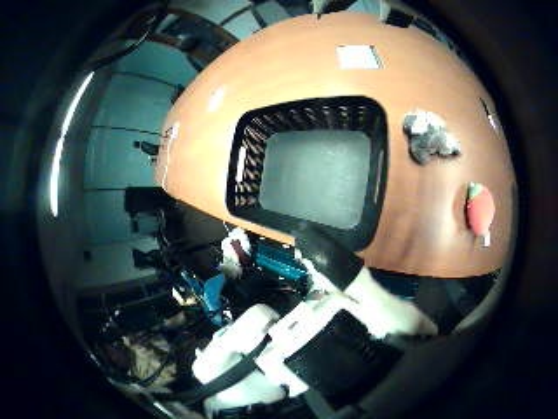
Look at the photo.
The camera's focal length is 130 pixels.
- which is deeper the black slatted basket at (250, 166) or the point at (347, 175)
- the black slatted basket at (250, 166)
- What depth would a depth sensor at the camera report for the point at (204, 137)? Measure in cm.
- around 67.3 cm
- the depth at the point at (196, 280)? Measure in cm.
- around 59.5 cm
